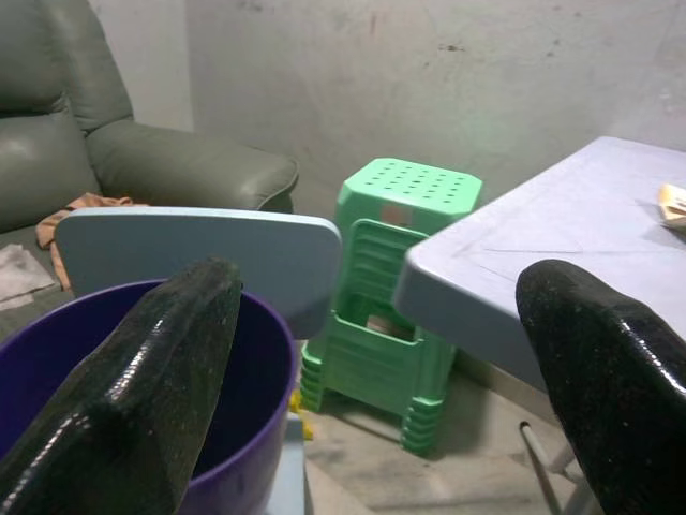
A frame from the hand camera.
[request] I need to know: is the surface at column 401, row 209 nearer the camera than the surface at column 571, row 362 is?
[reply] Nope.
[request] I need to know: is the surface at column 369, row 417 nearer the camera than the surface at column 321, row 269 is?
[reply] Nope.
[request] I want to know how far the surface at column 565, row 108 is from the camera. Use cm. A rough figure will do. Answer in a sentence.
[reply] The distance between the lens and the surface at column 565, row 108 is 89 cm.
[request] How much distance lies between the surface at column 629, row 19 and the surface at column 565, row 108, point to point? Use cm. A rough figure will do. Answer in a sentence.
[reply] As the crow flies, the surface at column 629, row 19 to the surface at column 565, row 108 is 18 cm.
